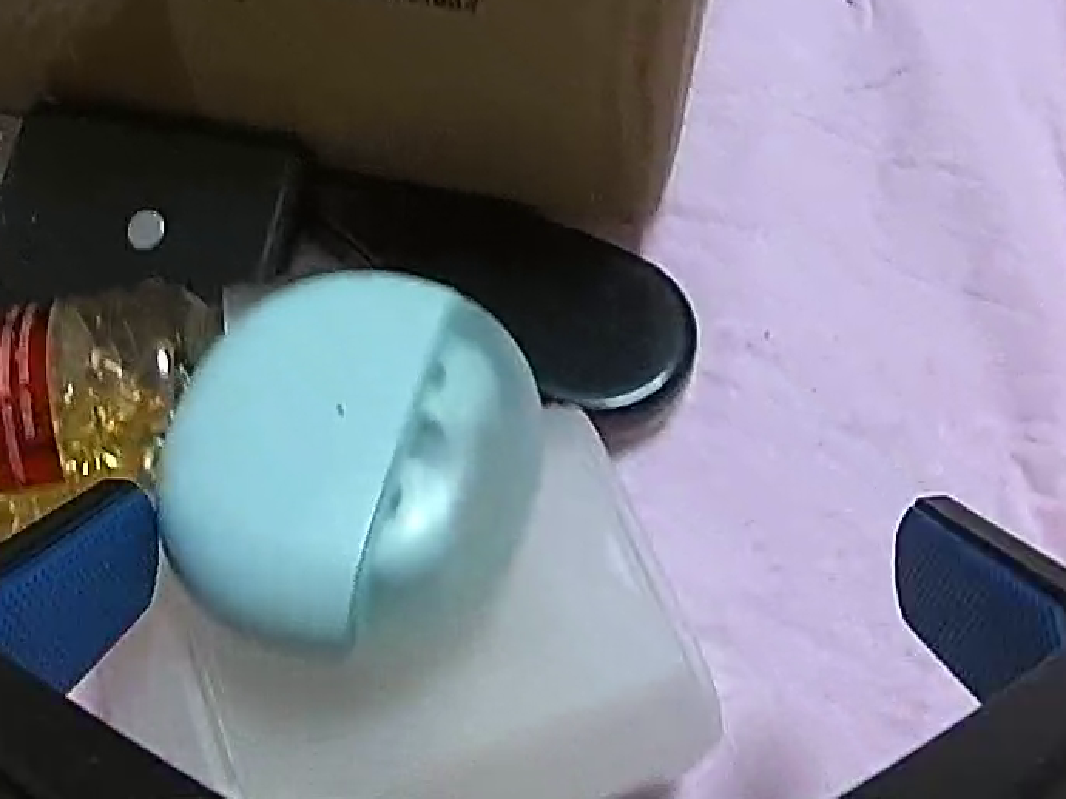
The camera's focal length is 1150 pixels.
Query: With the camera held level facing south, which way from centre lies the cardboard box near 201,10, east or west?
Result: East
Query: If this photo were printed as a transparency, would the cardboard box near 201,10 appear on the right or left when viewed face-up?
Result: Left
Query: If the robot kept only the left half of the image, would the part of the teal rounded case near 340,457 still be visible?
Result: Yes
